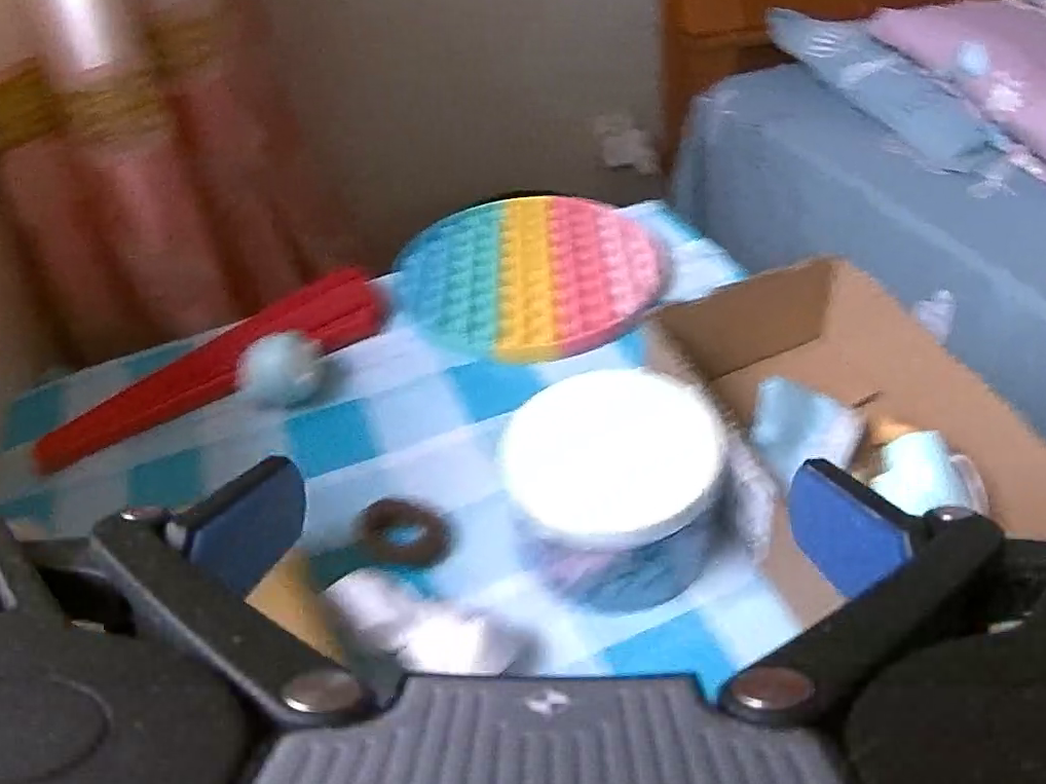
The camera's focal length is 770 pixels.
Pushing the blue ball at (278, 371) away from the white-lidded jar: left or right, camera view?
[A] left
[B] right
=> [A]
If this photo were printed and then turned round through a full circle, which side would the blue ball be on, left or right?
[A] right
[B] left
=> [B]
Which would less easily pass through a narrow gap, the white-lidded jar or the blue ball?
[A] the blue ball
[B] the white-lidded jar
=> [B]
Suppose you stand behind the camera facing the same way. Which shoulder, right or left, is the cardboard box at (815, 324) farther from?
[A] right
[B] left
=> [B]
In a largest-first ranking, would it be wrong to place the white-lidded jar ahead of the blue ball?
[A] yes
[B] no
=> [B]
